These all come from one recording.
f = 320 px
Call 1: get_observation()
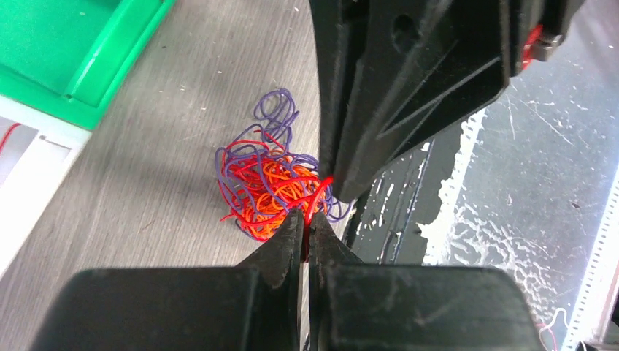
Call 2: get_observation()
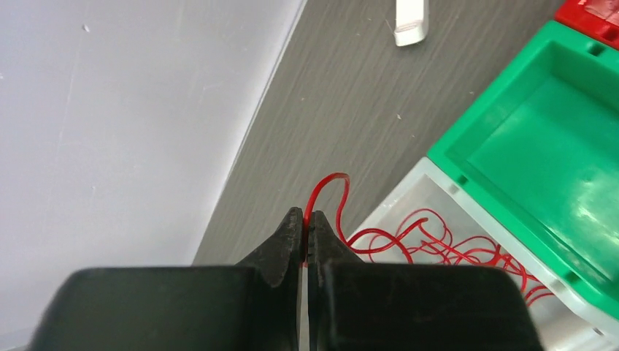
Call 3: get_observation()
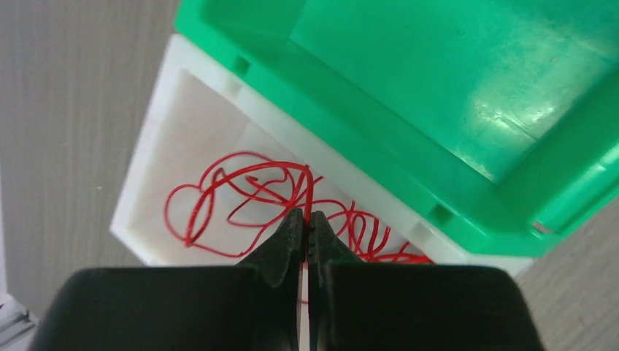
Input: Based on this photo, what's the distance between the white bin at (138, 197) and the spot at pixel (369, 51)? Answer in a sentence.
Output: The distance of the white bin at (138, 197) from the spot at pixel (369, 51) is about 0.146 meters.
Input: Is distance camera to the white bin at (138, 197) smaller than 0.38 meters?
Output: yes
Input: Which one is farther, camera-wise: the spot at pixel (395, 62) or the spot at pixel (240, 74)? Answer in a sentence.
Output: Between the spot at pixel (395, 62) and the spot at pixel (240, 74), the one lying at greater depth is the spot at pixel (395, 62).
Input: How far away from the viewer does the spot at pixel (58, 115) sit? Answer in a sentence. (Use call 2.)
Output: The camera is separated from the spot at pixel (58, 115) by 0.342 meters.
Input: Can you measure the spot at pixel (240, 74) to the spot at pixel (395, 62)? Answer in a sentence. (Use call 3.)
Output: The spot at pixel (240, 74) and the spot at pixel (395, 62) are 0.089 meters apart.
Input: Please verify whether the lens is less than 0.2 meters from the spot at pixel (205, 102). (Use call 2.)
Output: no
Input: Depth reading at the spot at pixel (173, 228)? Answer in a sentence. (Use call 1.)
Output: Relative to the camera, the spot at pixel (173, 228) sits at a depth of 0.272 meters.
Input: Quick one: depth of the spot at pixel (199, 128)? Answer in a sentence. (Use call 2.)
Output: Looking through the camera, the spot at pixel (199, 128) is about 0.466 meters away.
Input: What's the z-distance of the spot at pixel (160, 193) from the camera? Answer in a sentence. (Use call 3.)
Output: The distance from the camera to the spot at pixel (160, 193) comes out to 0.174 meters.
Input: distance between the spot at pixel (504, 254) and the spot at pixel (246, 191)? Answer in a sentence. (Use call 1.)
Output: From the spot at pixel (504, 254) to the spot at pixel (246, 191) it is 0.391 meters.
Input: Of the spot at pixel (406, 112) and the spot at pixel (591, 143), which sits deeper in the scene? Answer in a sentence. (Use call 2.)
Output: Of the spot at pixel (406, 112) and the spot at pixel (591, 143), the camera is farther from the spot at pixel (406, 112).
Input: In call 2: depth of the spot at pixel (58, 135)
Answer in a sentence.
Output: Measured from the camera, the spot at pixel (58, 135) is 0.352 meters away.
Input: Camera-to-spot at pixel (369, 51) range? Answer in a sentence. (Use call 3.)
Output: The spot at pixel (369, 51) sits 0.171 meters from the camera.
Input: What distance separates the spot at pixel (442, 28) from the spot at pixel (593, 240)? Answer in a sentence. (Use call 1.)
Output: The distance from the spot at pixel (442, 28) to the spot at pixel (593, 240) is 0.633 meters.
